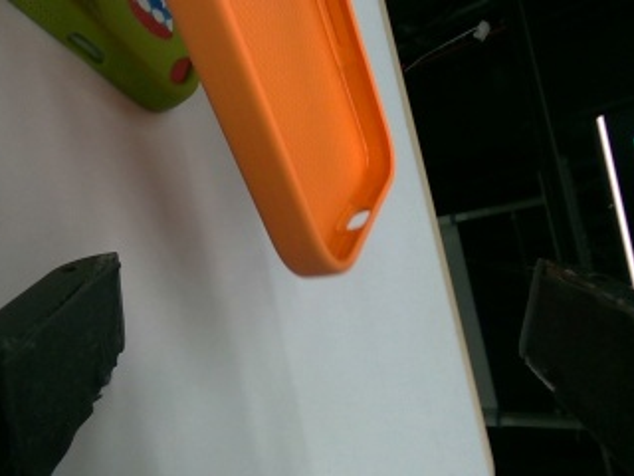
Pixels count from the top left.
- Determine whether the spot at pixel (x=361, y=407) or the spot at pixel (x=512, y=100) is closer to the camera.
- the spot at pixel (x=361, y=407)
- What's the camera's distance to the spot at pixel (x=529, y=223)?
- 1395 millimeters
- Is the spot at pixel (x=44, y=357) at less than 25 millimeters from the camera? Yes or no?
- no
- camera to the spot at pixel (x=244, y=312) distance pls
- 174 millimeters
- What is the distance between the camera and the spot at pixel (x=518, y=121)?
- 1342 millimeters
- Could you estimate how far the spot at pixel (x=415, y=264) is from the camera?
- 354 millimeters
